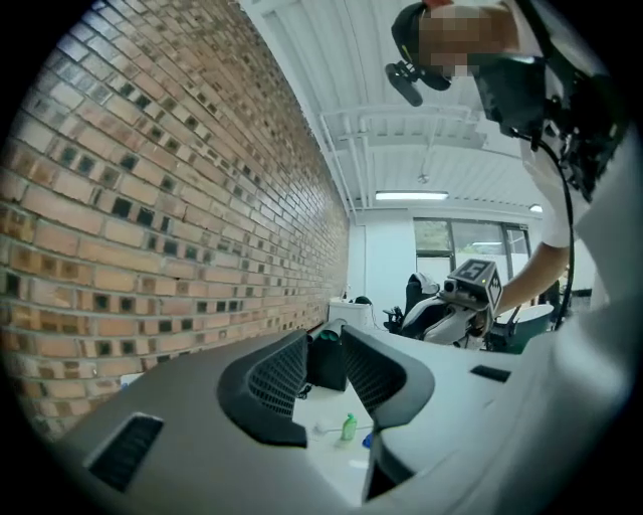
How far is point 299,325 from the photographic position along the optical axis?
117.4cm

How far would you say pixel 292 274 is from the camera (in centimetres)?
107.4

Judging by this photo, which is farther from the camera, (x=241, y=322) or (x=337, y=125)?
(x=337, y=125)

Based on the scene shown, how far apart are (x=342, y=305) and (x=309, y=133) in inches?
78.14

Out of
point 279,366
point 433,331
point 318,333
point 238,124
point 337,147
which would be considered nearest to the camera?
point 279,366

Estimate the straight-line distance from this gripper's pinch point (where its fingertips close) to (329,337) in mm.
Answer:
1442

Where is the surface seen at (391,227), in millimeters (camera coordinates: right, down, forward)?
(1473, -554, 3127)

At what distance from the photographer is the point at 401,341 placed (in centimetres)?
6.6

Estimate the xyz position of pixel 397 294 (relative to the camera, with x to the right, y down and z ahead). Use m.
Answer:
(1.458, 0.816, 2.781)

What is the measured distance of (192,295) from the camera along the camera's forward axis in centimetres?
41.2

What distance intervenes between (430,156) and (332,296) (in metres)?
2.57

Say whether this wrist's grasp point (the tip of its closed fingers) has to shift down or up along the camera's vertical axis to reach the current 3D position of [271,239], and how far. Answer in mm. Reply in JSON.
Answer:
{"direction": "up", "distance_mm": 129}

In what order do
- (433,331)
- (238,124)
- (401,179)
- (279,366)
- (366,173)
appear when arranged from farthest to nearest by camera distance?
(401,179) → (366,173) → (238,124) → (433,331) → (279,366)

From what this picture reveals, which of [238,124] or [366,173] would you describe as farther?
[366,173]

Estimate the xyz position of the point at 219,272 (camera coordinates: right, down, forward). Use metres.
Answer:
(-0.408, 0.074, 0.523)

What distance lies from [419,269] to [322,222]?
2.54 metres

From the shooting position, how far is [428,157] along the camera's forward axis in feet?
5.36

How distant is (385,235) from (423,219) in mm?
1071

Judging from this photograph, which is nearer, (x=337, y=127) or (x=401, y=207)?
(x=337, y=127)

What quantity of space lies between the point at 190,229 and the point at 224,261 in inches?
7.24

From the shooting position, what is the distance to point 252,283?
0.70m

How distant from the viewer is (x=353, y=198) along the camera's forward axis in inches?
129.78

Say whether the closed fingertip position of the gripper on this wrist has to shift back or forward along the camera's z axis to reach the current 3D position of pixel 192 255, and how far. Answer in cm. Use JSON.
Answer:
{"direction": "forward", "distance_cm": 30.7}

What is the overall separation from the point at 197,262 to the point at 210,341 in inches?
12.31

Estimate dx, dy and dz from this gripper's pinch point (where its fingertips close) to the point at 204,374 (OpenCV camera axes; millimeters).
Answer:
(-61, 1, -64)

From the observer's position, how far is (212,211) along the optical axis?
0.48 metres

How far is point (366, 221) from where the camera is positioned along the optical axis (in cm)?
331.7
